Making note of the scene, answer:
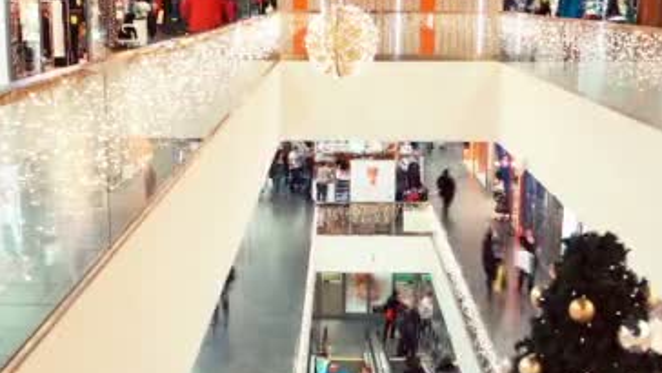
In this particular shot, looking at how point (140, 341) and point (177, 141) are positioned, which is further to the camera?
point (177, 141)

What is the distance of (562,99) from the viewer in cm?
1119

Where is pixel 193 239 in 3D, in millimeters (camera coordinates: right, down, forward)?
(-923, 354, 6773)

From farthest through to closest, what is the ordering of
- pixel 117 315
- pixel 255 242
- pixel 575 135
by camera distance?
pixel 255 242 → pixel 575 135 → pixel 117 315

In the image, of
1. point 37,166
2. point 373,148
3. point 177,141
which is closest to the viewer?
point 37,166

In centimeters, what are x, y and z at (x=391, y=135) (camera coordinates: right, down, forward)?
(95, -79, 1576)

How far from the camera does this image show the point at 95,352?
13.0ft

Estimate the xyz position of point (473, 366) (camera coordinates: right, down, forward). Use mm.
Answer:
(2127, 2684, 15094)

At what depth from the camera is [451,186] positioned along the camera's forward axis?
23.2 meters

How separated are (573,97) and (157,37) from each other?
9444 millimetres

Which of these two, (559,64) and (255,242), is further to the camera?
(255,242)

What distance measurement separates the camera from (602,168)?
945 cm

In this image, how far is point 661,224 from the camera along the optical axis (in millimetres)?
7706

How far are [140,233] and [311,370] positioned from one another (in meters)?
16.0

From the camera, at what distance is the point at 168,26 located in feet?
60.9

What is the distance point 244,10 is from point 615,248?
1945 centimetres

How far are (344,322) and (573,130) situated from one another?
15.5 m

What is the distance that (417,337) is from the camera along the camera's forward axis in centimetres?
2129

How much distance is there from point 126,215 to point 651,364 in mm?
2556

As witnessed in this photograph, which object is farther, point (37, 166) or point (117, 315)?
point (117, 315)

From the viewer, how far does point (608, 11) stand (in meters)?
17.5

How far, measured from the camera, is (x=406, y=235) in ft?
68.8

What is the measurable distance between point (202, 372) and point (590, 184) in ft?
18.0
